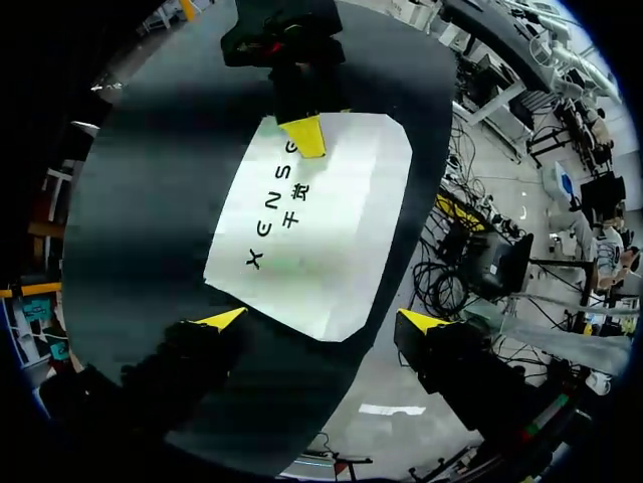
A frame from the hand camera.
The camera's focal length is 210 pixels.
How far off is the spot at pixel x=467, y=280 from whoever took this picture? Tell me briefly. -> In this image, the depth of the spot at pixel x=467, y=280 is roughly 34.6 in.
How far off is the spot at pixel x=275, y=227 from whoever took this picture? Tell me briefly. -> In this image, the depth of the spot at pixel x=275, y=227 is roughly 6.8 in.
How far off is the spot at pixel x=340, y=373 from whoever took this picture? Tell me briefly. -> In this image, the depth of the spot at pixel x=340, y=373 is roughly 9.5 in.
